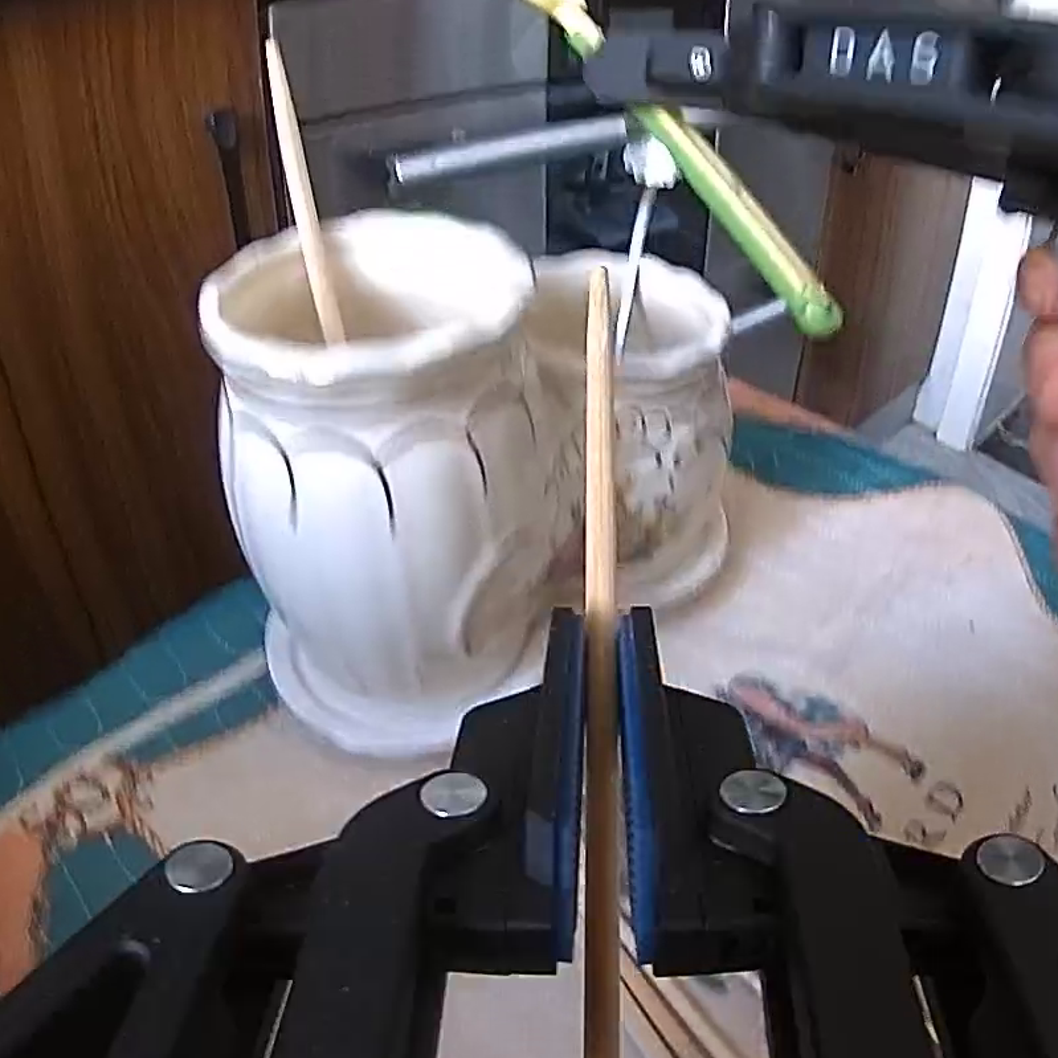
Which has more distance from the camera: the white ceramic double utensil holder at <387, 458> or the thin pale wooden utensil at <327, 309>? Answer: thin pale wooden utensil
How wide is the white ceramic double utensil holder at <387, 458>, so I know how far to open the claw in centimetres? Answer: 8.3
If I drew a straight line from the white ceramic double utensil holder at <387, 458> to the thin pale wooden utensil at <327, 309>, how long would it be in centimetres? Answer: 6.1
